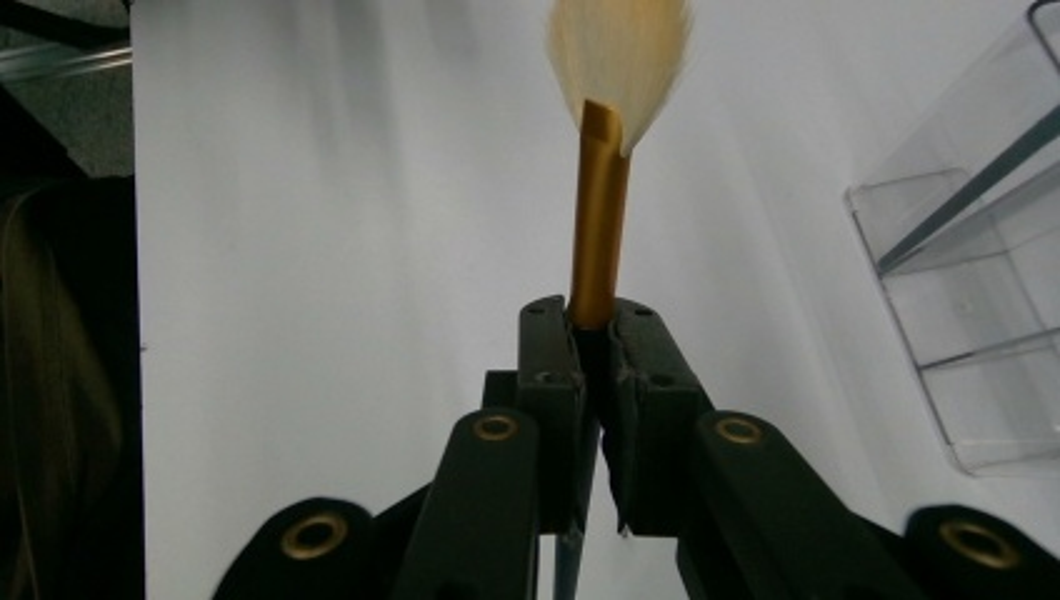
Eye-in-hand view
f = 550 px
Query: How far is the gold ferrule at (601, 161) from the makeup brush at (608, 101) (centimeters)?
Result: 0.9 cm.
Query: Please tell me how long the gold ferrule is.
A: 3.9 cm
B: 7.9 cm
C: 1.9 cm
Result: A
